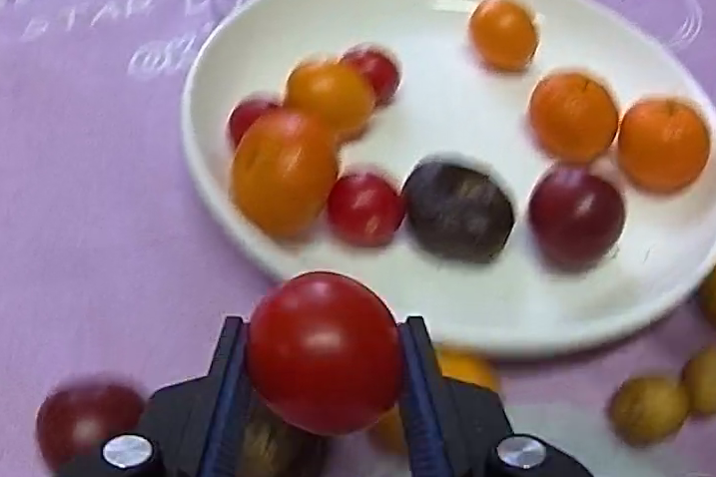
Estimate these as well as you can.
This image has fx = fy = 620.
- Leave the leftmost of the two items and take the other. Which one gets taken, the red tomato located at 322,337 or the big orange located at 666,144?
= the big orange
- If you're looking at the big orange located at 666,144 in the image and want to look at the red tomato located at 322,337 next, which way do you shift your gaze, right or left?
= left
- To find the white plate located at 510,305 in a copy of this photo flipped top-to-bottom, should you look on the left or right?
= right
- If this image were a map with north pointing down, which of the red tomato located at 322,337 or the big orange located at 666,144 would lie further north?
= the red tomato
